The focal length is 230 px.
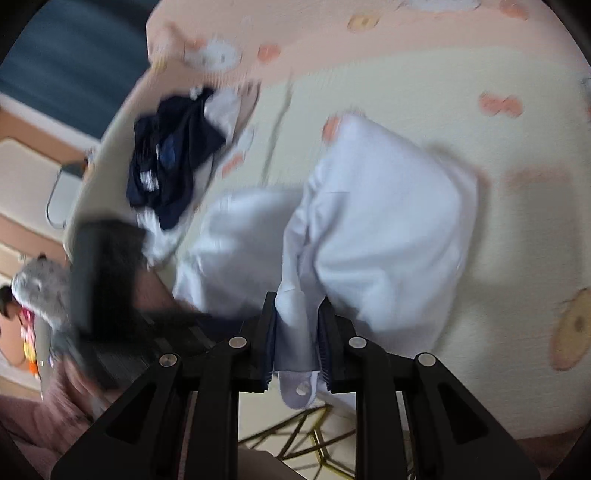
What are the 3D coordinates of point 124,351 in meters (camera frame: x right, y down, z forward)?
(-0.101, 0.065, 0.094)

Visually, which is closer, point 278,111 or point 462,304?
point 462,304

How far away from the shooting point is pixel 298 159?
0.867 feet

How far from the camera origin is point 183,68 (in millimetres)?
440

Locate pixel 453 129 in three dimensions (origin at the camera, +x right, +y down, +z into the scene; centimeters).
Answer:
(14.8, -10.4, 15.8)

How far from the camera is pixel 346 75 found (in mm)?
272

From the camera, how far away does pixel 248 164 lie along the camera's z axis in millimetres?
326

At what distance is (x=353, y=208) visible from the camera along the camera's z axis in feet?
0.418

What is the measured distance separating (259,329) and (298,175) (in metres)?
0.202

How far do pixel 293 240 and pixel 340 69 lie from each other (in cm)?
32.4

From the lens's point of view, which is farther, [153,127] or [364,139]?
[153,127]

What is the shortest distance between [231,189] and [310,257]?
0.243 m

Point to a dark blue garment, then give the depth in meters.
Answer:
(172, 157), 0.343 meters

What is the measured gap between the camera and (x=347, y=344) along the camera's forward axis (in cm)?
7.7

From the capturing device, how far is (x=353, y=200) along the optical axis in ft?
0.420

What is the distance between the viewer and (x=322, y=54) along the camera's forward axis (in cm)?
33.0

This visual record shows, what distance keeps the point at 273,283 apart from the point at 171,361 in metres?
0.146
